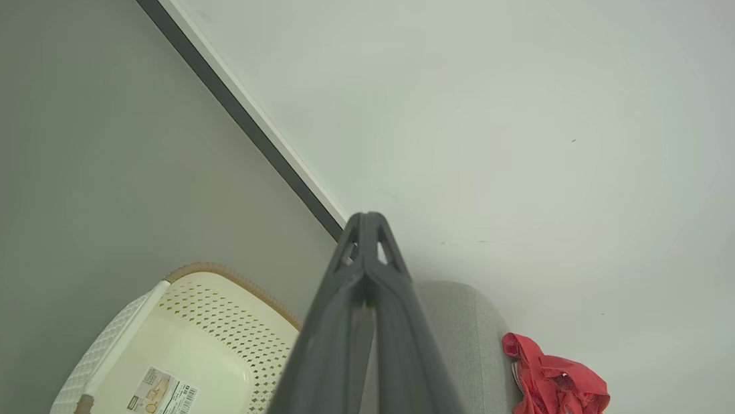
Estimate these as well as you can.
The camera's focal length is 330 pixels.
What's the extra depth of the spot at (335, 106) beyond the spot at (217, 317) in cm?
17.1 cm
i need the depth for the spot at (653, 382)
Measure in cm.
104.4 cm
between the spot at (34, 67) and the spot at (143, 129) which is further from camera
the spot at (143, 129)
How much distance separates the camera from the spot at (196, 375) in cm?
47.2 cm
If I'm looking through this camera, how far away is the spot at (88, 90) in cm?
47.2 cm
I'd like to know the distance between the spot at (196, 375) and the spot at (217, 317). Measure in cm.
9.5 cm
